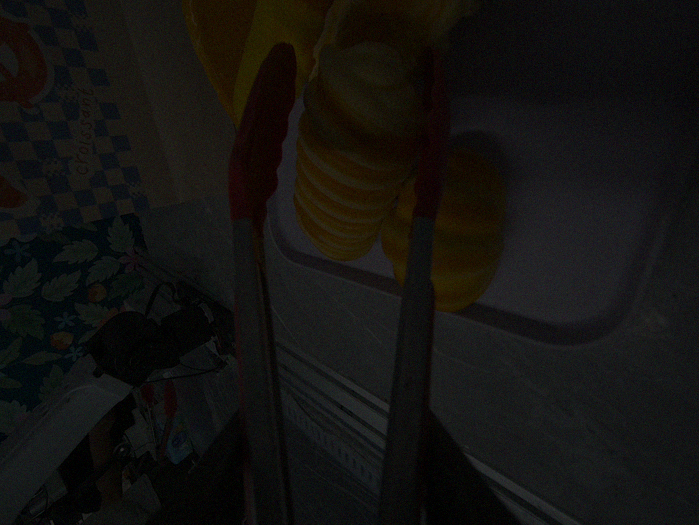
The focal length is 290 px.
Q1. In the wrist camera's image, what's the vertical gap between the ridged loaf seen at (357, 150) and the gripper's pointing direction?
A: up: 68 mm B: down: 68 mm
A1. A: up: 68 mm

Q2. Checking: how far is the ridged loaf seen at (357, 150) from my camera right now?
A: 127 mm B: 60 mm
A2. A: 127 mm

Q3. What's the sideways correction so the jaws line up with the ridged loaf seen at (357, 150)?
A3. Right: 13 mm

